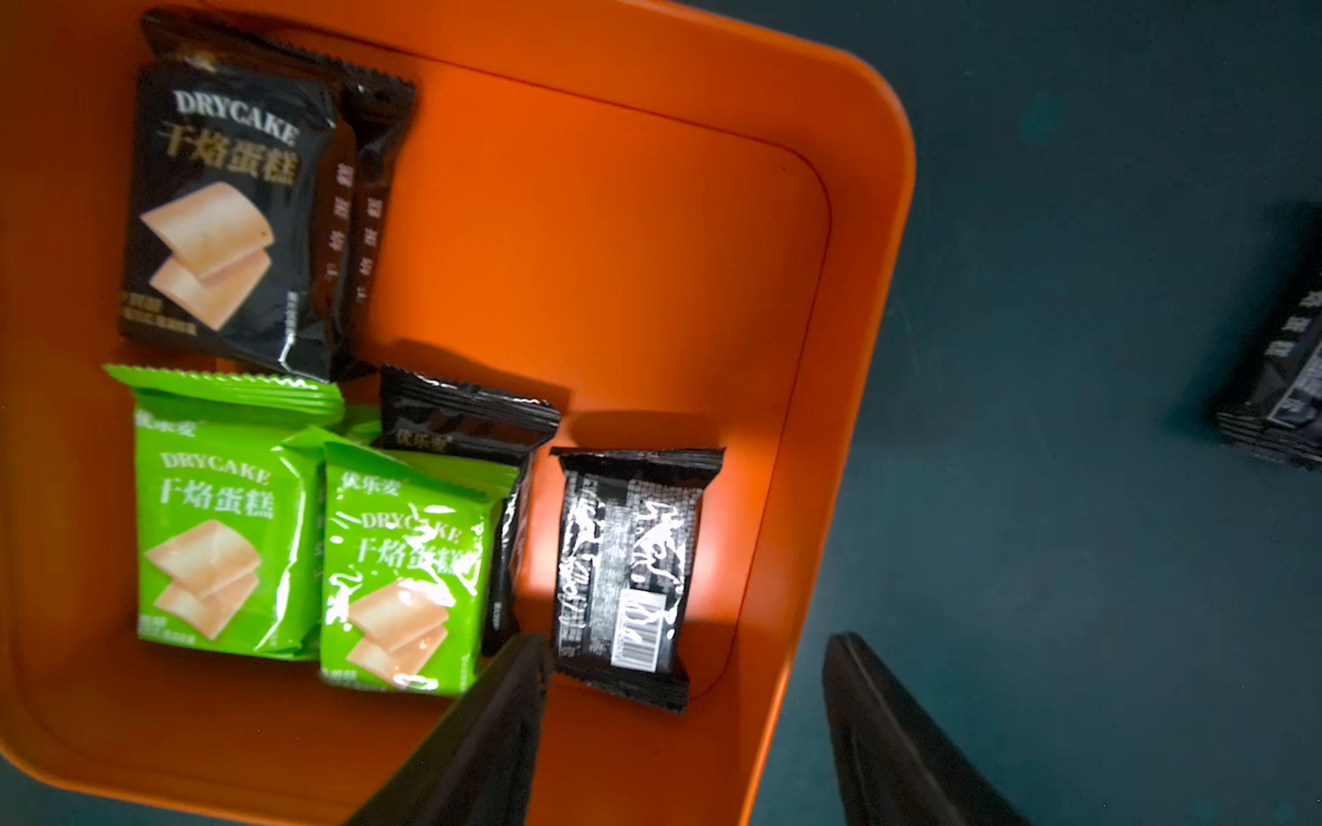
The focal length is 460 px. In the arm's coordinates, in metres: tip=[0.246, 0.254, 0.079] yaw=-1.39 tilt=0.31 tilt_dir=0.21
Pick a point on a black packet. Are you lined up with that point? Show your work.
Black packet: pixel (631, 511)
Where the gripper would land: (670, 550)
Gap right in the image ≈ -0.012 m
Gap up in the image ≈ 0.012 m
Image right, in the arm's axes = (cos(yaw), sin(yaw)) = (cos(-1.39), sin(-1.39)) = (0.180, -0.984)
Image up, in the arm's axes = (-sin(yaw), cos(yaw)) = (0.984, 0.180)
Move = gap right × image right + gap up × image up = -0.012 × (0.180, -0.984) + 0.012 × (0.984, 0.180) = (0.010, 0.014) m
Target = tip + move = (0.246, 0.254) + (0.010, 0.014) = (0.256, 0.268) m
Length of the move = √(0.010² + 0.014²) = 0.017 m
Lined up (within 0.02 m)? 0.017 < 0.02, so yes
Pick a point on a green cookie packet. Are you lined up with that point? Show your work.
Green cookie packet: pixel (231, 437)
Where the gripper would land: (670, 550)
Gap right in the image ≈ -0.118 m
Gap up in the image ≈ 0.038 m
Image right, in the arm's axes = (cos(yaw), sin(yaw)) = (cos(-1.39), sin(-1.39)) = (0.180, -0.984)
Image up, in the arm's axes = (-sin(yaw), cos(yaw)) = (0.984, 0.180)
Move = gap right × image right + gap up × image up = -0.118 × (0.180, -0.984) + 0.038 × (0.984, 0.180) = (0.016, 0.123) m
Target = tip + move = (0.246, 0.254) + (0.016, 0.123) = (0.262, 0.377) m
Length of the move = √(0.016² + 0.123²) = 0.124 m
Lined up (within 0.02 m)? 0.124 ≥ 0.02, so no
